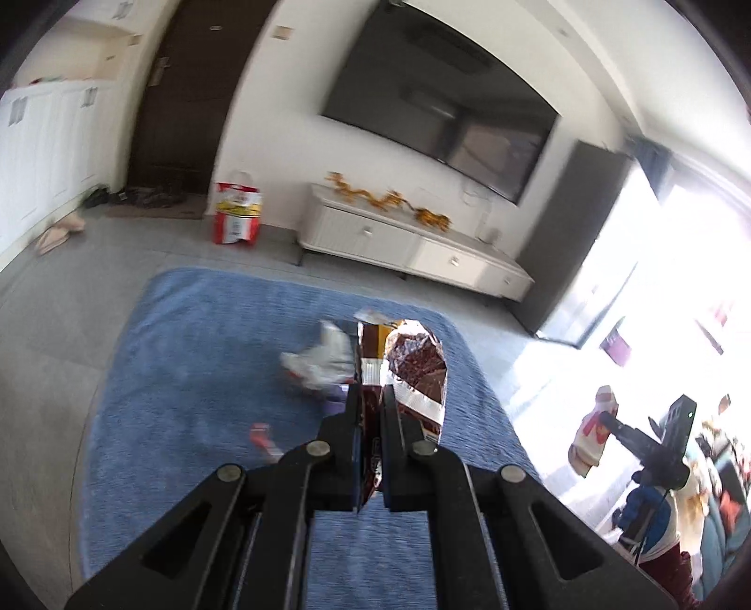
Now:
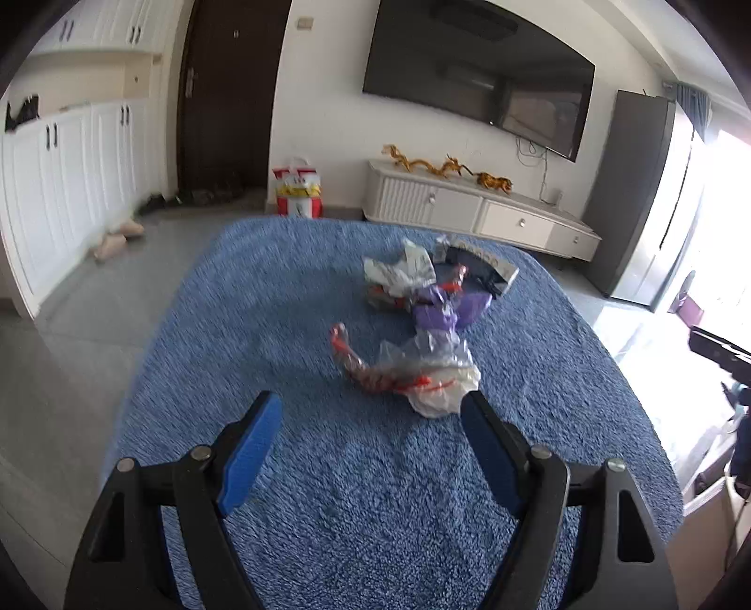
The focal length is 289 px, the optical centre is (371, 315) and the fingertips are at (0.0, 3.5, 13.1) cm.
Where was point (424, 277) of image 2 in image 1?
[336, 367]
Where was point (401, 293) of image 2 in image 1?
[314, 387]
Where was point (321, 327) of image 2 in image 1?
[245, 410]
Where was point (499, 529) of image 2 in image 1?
[390, 585]
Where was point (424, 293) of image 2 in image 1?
[333, 391]
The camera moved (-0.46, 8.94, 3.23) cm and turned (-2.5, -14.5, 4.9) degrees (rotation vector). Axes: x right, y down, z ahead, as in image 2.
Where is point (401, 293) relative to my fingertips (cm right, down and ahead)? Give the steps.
Same point in image 1: (314, 387)
Lens distortion: small
With the camera's turn undone = (314, 387) rotated by (2.5, 14.5, -4.9) degrees = (394, 374)
Shift in y = 374 - 293 = 81 px
Pixels from centre = 374 - 315 = 59 px
Depth = (focal length × move down - pixels from centre × move ahead) / shift = (289 × 8.94 - 59 × 3.23) / 81 = (2583.66 - 190.57) / 81 = 2393.09 / 81 = 29.5 cm
Right of the camera = (x - centre x) × depth / focal length = (401 - 371) × 29.5 / 289 = 3.1 cm
Down from the camera = (y - centre y) × depth / focal length = (293 - 315) × 29.5 / 289 = -2.2 cm
From the fingertips = (right, down, depth) - fingertips = (3.1, -2.2, 29.5) - (0.0, 3.5, 13.1) = (3.1, -5.7, 16.4) cm
Between the fingers? no
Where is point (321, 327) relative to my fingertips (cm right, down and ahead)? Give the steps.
Same point in image 1: (245, 410)
Lens distortion: too large to triangulate
Estimated depth ≈ 28.4 cm
Right of the camera = (x - centre x) × depth / focal length = (321 - 371) × 28.4 / 289 = -4.9 cm
Down from the camera = (y - centre y) × depth / focal length = (327 - 315) × 28.4 / 289 = 1.2 cm
From the fingertips = (right, down, depth) - fingertips = (-4.9, 1.2, 28.4) - (0.0, 3.5, 13.1) = (-4.9, -2.3, 15.3) cm
Between the fingers? no
